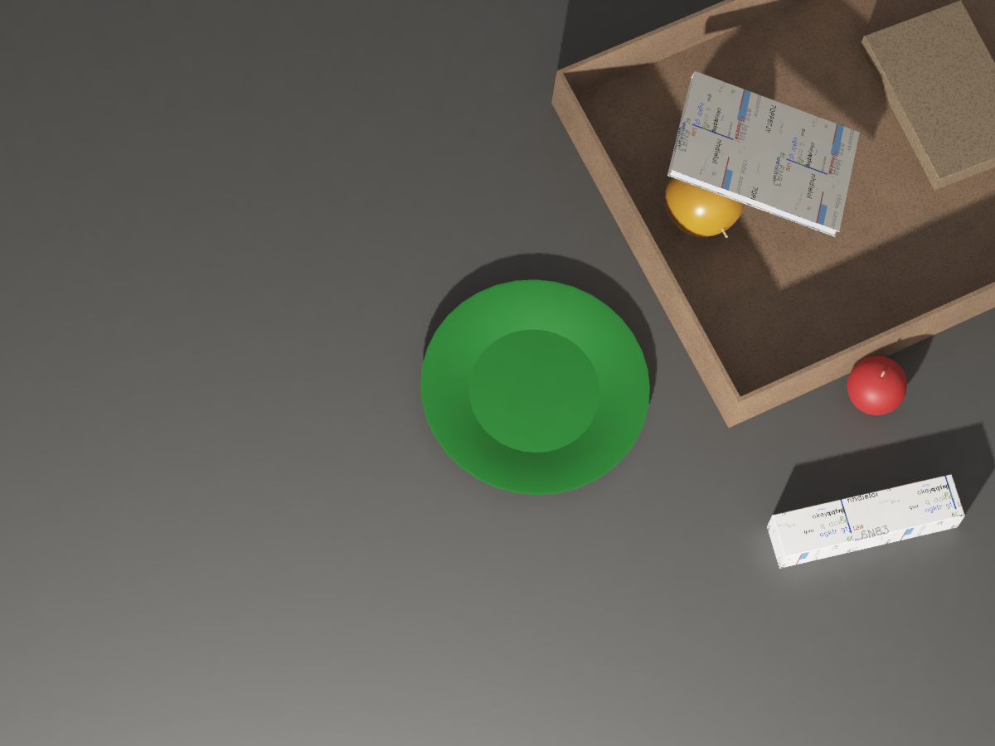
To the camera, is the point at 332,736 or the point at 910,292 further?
the point at 910,292

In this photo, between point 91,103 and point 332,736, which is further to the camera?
point 91,103

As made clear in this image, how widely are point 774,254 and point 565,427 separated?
0.292 meters

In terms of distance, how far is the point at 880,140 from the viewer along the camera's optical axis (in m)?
3.115

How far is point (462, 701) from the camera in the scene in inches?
113.32

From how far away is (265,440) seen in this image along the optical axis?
9.716ft

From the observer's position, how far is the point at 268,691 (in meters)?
2.871

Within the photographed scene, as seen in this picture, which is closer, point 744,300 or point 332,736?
point 332,736

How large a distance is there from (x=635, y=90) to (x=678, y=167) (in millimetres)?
174

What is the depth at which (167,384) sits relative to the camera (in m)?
2.977

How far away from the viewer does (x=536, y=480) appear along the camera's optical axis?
2948mm

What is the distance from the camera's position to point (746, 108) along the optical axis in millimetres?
3033

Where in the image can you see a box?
[865, 520]

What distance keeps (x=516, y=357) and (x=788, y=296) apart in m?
0.289

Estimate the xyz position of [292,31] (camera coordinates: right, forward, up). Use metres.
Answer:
(-0.216, 3.124, 0.359)

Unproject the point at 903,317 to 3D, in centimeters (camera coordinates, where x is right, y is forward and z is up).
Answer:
(41.7, 304.5, 5.7)

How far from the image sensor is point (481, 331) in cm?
300.6

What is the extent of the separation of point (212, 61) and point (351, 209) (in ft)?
0.727
